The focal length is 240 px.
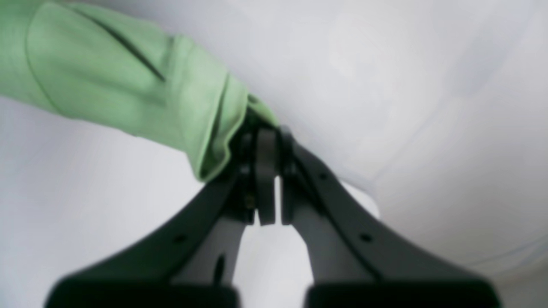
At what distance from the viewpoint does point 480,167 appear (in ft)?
2.01

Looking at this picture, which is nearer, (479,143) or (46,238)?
(46,238)

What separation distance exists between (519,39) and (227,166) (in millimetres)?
583

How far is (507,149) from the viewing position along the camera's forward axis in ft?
1.85

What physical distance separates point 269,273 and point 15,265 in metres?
0.35

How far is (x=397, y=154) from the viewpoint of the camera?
62.9cm

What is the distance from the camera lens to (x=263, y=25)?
1.551ft

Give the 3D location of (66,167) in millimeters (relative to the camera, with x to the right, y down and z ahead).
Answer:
(-336, 22, 375)

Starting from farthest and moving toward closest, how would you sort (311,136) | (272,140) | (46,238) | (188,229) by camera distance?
(311,136), (46,238), (272,140), (188,229)

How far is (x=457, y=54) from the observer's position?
43.9cm

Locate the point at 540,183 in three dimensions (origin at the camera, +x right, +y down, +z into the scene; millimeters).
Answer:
(699, 77, 603)

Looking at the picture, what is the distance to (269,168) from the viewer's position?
0.307 ft

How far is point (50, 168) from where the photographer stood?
36.5cm

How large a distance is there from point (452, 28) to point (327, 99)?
0.26 metres

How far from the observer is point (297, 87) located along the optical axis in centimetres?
55.0

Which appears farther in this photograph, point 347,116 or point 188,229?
point 347,116

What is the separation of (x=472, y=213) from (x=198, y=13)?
0.94 meters

